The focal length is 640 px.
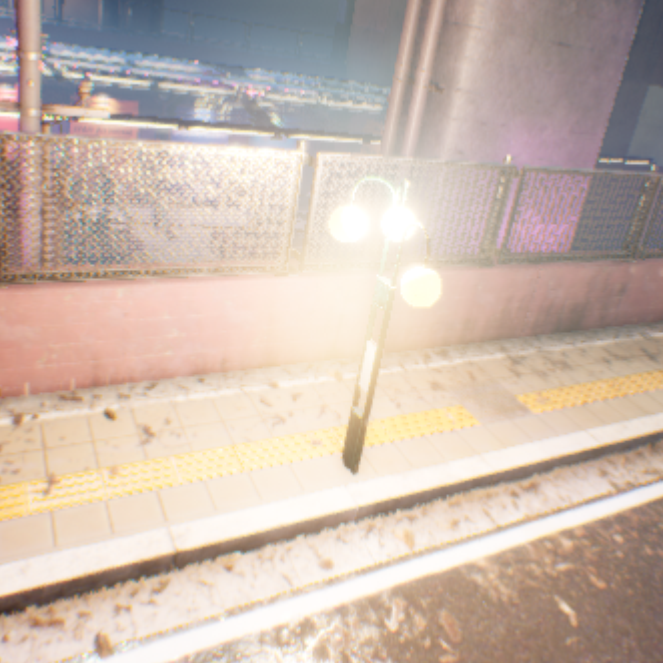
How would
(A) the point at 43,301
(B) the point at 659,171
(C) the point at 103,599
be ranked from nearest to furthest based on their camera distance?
1. (C) the point at 103,599
2. (A) the point at 43,301
3. (B) the point at 659,171

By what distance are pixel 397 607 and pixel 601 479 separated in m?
2.67

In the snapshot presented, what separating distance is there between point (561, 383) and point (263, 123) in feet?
37.6

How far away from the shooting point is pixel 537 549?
526 centimetres

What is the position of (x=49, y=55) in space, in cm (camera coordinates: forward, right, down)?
(1832, -819, -813)

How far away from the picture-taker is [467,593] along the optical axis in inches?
188

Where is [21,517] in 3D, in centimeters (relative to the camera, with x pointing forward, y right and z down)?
(456, -204, 119)

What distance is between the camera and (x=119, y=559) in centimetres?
437

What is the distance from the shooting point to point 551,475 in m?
6.09

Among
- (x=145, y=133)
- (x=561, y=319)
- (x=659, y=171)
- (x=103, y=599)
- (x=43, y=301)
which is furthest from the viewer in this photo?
(x=145, y=133)

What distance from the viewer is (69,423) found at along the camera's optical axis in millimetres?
5462

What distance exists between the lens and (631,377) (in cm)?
768

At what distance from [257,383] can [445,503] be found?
82.3 inches

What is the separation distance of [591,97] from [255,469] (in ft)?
23.8

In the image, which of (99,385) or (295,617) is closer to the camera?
(295,617)

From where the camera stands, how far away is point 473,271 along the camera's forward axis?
284 inches

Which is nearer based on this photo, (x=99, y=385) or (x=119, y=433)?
(x=119, y=433)

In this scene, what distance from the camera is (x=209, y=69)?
64.1 ft

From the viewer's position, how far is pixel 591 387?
729 centimetres

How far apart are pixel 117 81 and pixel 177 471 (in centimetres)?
1394

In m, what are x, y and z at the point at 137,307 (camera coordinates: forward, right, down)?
(5.66, -1.66, -0.25)

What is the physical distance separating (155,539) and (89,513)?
0.52 m

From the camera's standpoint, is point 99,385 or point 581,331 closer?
point 99,385
